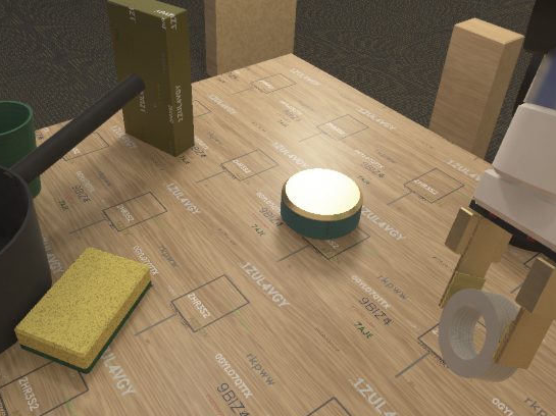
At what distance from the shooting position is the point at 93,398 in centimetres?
42.2

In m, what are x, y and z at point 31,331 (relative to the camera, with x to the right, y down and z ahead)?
(-0.198, 0.099, 0.434)

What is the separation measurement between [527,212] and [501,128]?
7.049 ft

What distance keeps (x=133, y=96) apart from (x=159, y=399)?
12.01 inches

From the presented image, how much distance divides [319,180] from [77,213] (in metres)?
0.265

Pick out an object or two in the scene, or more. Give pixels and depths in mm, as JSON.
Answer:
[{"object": "can", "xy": [320, 204], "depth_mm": 560}, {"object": "sponge", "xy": [85, 309], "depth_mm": 454}]

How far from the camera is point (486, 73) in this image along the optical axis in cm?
168.1

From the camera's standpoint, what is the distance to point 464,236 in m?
0.356

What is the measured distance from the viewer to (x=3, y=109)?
573 mm

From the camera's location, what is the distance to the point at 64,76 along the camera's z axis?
2.487 m

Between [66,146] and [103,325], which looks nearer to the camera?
[103,325]

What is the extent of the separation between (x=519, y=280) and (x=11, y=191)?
48.6cm

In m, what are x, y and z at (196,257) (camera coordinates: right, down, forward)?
(-0.081, 0.049, 0.542)

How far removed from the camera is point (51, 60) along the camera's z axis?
261.3 centimetres

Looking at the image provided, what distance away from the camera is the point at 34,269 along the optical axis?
0.452 meters

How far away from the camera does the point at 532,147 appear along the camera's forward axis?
298 mm
